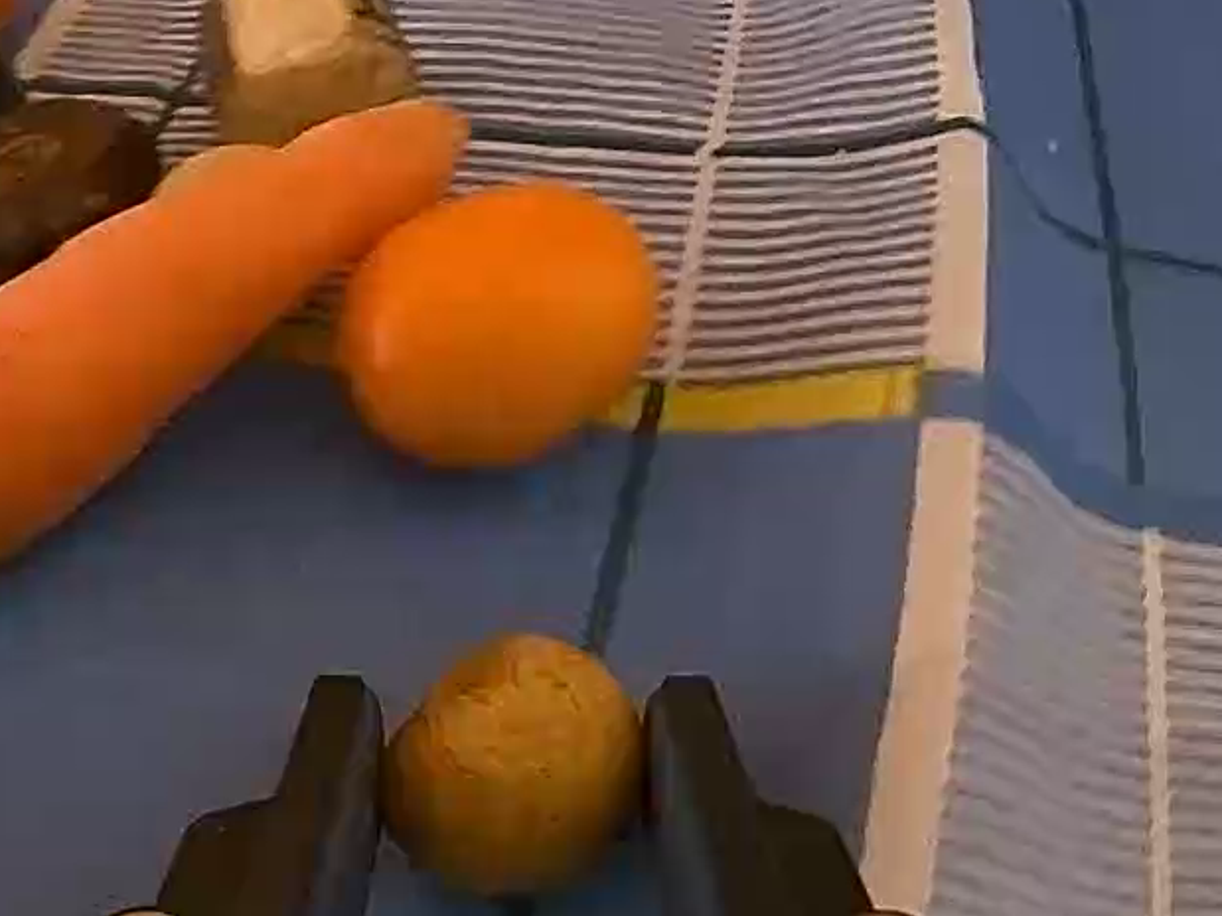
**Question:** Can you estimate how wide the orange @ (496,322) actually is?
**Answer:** 1.6 inches

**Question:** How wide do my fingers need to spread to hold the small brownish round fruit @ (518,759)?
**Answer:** 0.9 inches

